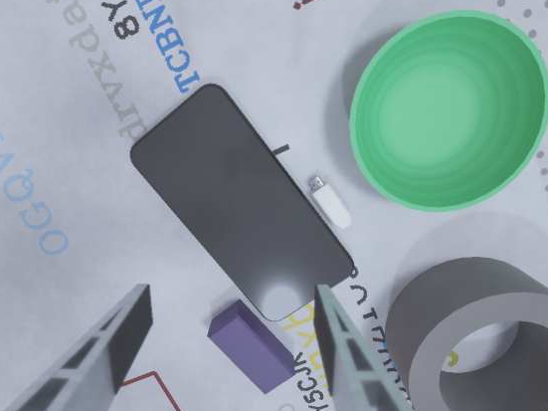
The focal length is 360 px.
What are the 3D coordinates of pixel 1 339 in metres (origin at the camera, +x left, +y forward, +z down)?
(0.210, 0.266, 0.103)

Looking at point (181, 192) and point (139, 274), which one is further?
point (139, 274)

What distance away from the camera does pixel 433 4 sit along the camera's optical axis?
0.206 metres

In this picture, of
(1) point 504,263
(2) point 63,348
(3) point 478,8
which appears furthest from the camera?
(2) point 63,348

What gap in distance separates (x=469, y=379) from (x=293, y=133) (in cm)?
21.9

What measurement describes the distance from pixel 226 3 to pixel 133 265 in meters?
0.179

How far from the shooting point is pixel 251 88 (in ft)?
0.714

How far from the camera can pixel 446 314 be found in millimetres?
207

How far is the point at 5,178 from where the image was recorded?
232mm

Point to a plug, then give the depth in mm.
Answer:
(330,202), 228 mm

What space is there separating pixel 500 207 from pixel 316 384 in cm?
18.2

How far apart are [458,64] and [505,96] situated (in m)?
0.031

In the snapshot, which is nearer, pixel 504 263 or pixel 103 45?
pixel 103 45

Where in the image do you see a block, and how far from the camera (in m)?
(252, 346), 0.240 m

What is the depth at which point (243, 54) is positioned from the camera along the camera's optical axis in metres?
0.213

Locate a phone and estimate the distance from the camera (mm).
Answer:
[241,203], 229 mm

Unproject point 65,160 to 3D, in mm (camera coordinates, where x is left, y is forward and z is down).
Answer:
(137, 229, -29)

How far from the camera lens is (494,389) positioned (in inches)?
9.92

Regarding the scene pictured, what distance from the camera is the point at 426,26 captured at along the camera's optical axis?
7.25 inches

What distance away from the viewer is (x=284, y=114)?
222 millimetres

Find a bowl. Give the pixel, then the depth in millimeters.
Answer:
(450,110), 218 millimeters
